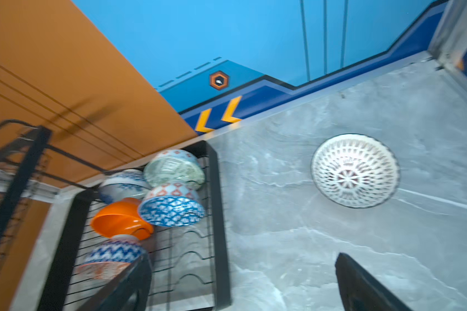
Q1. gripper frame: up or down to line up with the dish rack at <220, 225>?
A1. down

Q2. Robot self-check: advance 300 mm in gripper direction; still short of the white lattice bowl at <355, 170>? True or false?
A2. false

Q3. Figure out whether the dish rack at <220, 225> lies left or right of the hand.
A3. left

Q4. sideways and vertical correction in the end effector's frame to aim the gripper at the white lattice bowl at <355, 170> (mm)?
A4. right 195 mm, then down 73 mm

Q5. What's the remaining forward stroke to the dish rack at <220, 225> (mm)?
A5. 183 mm

